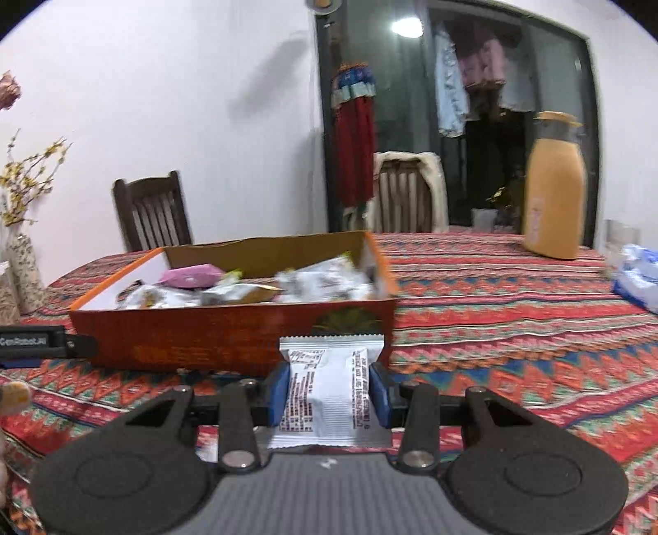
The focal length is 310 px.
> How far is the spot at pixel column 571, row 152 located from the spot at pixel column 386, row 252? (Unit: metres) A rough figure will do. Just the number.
0.46
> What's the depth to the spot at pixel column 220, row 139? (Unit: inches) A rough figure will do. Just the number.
62
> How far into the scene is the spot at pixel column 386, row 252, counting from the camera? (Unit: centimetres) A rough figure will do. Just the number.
57
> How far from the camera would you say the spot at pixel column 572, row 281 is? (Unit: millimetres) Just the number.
397
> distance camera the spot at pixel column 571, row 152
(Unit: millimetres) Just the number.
418
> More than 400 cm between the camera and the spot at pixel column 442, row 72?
no
